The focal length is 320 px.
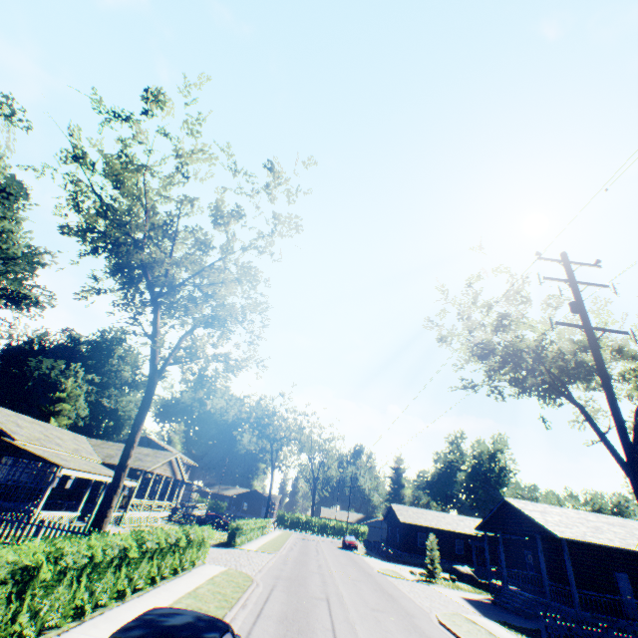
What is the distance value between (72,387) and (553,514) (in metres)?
61.6

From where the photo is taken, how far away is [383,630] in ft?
40.0

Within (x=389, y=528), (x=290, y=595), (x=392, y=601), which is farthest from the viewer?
(x=389, y=528)

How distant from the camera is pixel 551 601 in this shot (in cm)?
1933

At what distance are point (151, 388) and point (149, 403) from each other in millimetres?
826

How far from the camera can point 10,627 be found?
6234 mm

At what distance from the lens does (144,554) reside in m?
11.2

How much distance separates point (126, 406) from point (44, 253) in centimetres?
2881

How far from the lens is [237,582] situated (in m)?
14.9

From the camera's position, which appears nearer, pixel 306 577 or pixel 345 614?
pixel 345 614

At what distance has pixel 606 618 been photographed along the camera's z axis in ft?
56.5

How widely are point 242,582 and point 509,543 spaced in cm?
2988

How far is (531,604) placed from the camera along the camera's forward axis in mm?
20172

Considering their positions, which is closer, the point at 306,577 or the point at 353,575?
the point at 306,577

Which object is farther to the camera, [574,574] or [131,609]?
[574,574]

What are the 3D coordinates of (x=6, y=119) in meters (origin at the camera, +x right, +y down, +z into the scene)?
(-33.62, -21.50, 34.31)

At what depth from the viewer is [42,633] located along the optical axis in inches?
294

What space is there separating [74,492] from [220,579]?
70.7ft

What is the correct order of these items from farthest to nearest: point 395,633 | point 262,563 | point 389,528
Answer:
1. point 389,528
2. point 262,563
3. point 395,633

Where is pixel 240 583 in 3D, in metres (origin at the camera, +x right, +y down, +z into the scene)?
(-3.65, 12.33, 14.86)

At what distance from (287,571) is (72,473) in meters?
15.3

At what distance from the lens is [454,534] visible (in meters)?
43.1

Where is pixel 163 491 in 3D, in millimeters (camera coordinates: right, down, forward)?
(-24509, 27347, 50438)
